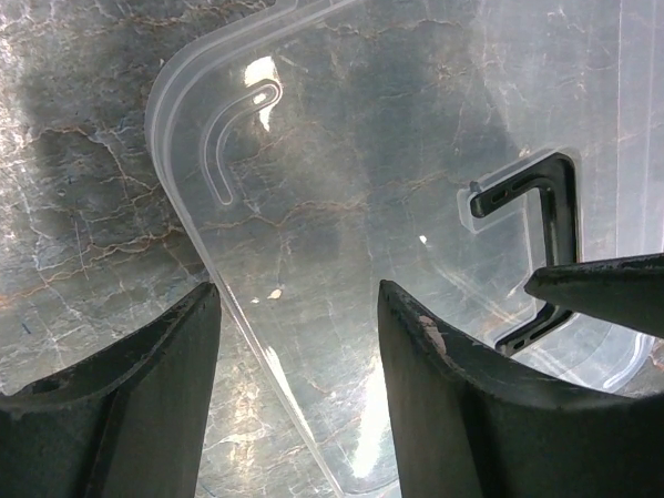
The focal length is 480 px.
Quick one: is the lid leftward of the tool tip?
no
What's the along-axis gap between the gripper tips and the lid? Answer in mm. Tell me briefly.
44 mm along the approach axis.
